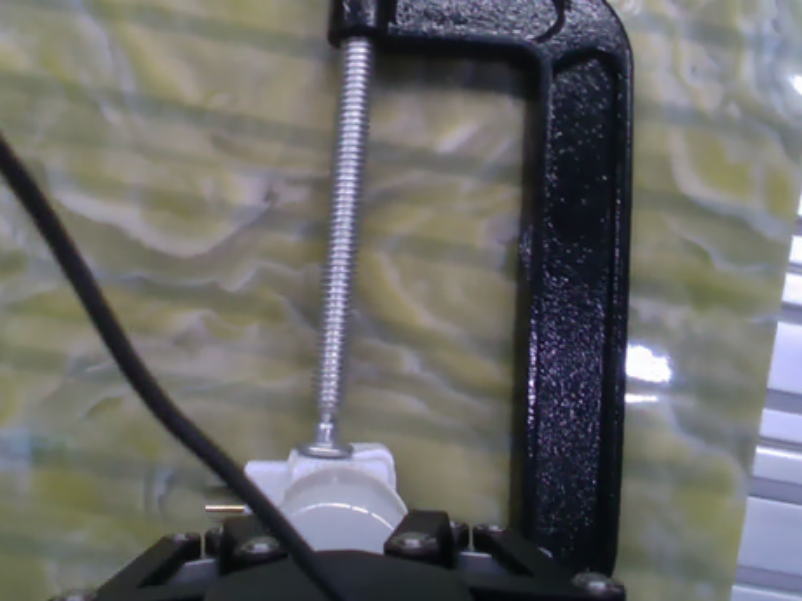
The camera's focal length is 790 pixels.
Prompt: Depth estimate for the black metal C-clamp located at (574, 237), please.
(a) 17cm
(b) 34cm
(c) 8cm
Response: (b) 34cm

